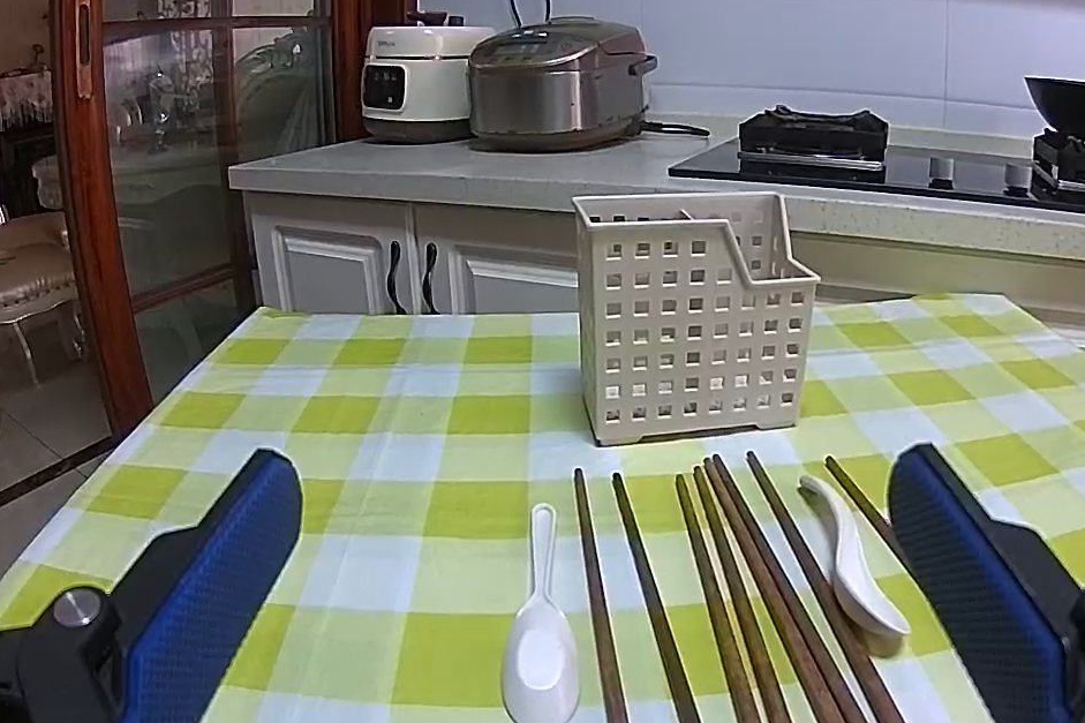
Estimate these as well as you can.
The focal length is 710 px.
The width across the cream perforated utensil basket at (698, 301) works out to 0.147 m.
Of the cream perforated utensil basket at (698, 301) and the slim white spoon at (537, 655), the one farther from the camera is the cream perforated utensil basket.
